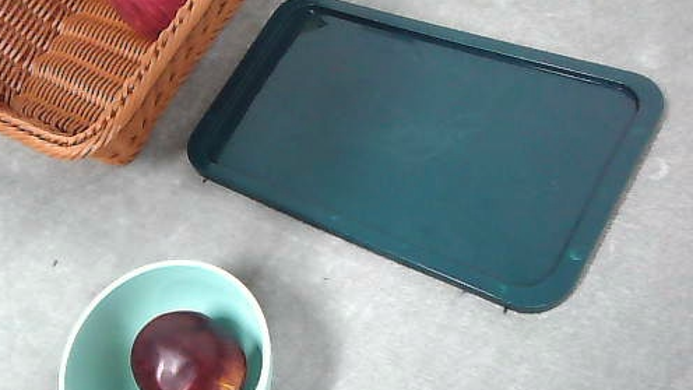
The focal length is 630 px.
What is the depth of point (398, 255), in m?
0.373
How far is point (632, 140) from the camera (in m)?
0.359
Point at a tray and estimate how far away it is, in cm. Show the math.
Location: (436, 148)
Edges: (247, 52), (616, 210)
Apparent span = √((616 - 247)² + (210 - 52)²) = 401 px
Actual span ≈ 27.0 cm
Depth = focal length × actual span / apparent span = 630 × 27.0 / 401 = 42.4 cm
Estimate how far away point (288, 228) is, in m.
0.409
